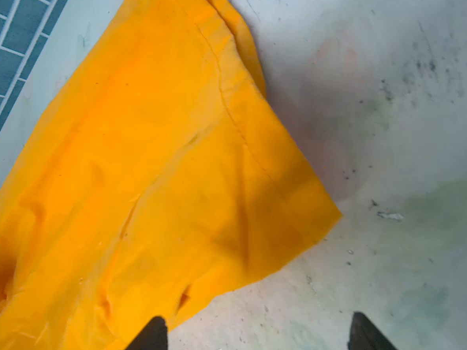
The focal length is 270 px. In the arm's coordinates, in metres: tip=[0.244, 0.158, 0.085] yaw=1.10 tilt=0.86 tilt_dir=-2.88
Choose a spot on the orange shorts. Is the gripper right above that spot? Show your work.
Orange shorts: pixel (147, 157)
Where the gripper would land: (328, 282)
Offset right in the image ≈ -0.168 m
Offset up in the image ≈ 0.084 m
Image right, in the arm's axes = (cos(yaw), sin(yaw)) = (cos(1.10), sin(1.10)) = (0.454, 0.891)
Image up, in the arm's axes = (-sin(yaw), cos(yaw)) = (-0.891, 0.454)
Move = offset right · image right + offset up · image up = -0.168 · (0.454, 0.891) + 0.084 · (-0.891, 0.454) = (-0.151, -0.112) m
Goal = tip + move = (0.244, 0.158) + (-0.151, -0.112) = (0.093, 0.046) m
Length of the move = √((-0.151)² + (-0.112)²) = 0.188 m
Lined up (within 0.02 m)? 0.188 ≥ 0.02, so no
